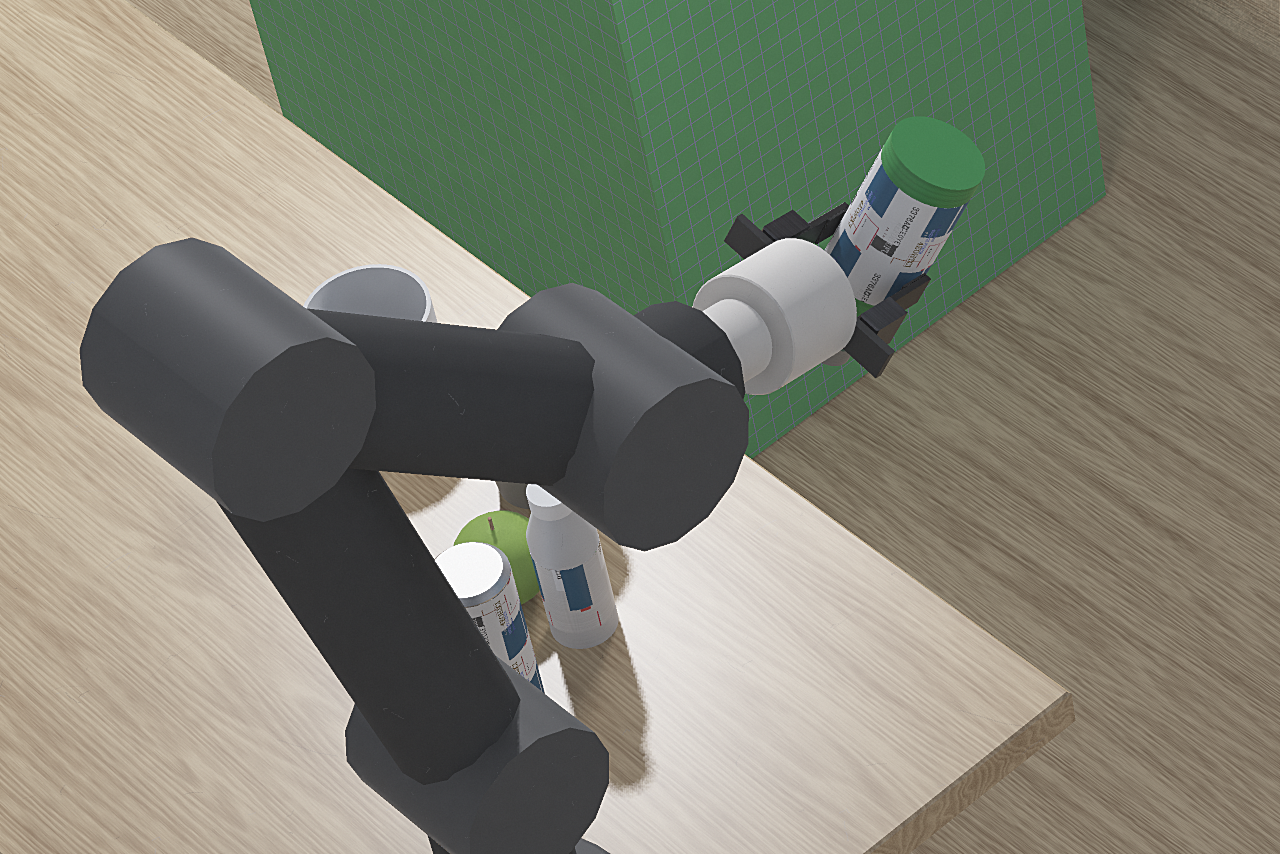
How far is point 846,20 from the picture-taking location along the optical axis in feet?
12.838

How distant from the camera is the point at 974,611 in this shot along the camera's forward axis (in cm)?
396.3

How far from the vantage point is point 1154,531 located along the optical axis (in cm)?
399.3

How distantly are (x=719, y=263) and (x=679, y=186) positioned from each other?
0.361 feet

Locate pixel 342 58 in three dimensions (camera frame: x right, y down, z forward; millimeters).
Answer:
(-271, -335, 4230)

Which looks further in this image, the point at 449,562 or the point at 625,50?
the point at 625,50

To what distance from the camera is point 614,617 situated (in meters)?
2.950

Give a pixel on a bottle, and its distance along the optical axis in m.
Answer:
[904,210], 2.624 m

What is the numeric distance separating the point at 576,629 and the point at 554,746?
33.7 cm

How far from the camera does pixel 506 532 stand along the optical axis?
9.678ft

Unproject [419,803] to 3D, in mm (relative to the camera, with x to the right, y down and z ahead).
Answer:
(-124, 212, 2620)

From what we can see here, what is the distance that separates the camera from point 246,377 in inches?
90.12

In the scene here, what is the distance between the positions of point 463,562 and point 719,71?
1.087 metres

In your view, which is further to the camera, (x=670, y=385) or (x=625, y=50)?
(x=625, y=50)

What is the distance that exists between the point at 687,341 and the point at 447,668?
0.221m

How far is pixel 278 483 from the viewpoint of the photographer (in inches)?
92.10

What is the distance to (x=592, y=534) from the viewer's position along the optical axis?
9.494 feet

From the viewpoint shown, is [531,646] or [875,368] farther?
[531,646]
